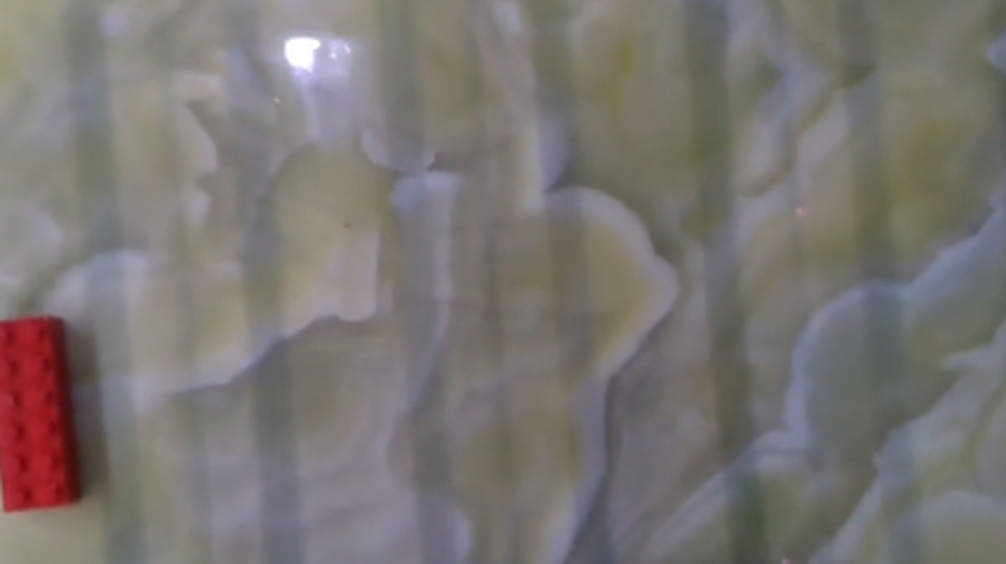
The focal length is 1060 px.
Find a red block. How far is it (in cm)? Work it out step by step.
Pixel: (27, 341)
Endpoints: (22, 321), (42, 506)
Size in the image = sqrt((42 - 22)^2 + (506 - 321)^2) = 186 px
True size ≈ 4.6 cm
Distance = focal length * true size / size in the image = 1060 * 4.6 / 186 = 26.2 cm
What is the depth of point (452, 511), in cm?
27.4
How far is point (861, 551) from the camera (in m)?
0.275
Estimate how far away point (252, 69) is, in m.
0.276
